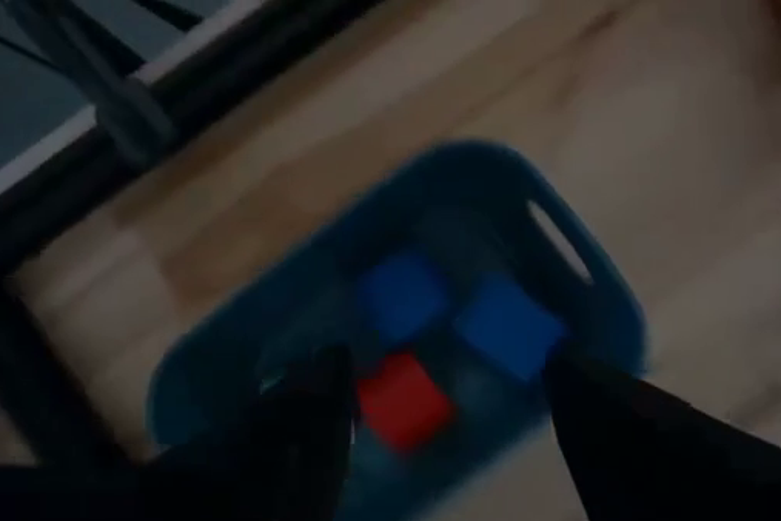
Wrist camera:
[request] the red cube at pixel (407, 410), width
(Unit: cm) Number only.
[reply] 3.0
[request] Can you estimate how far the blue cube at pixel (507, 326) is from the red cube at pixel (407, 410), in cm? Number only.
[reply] 5.1
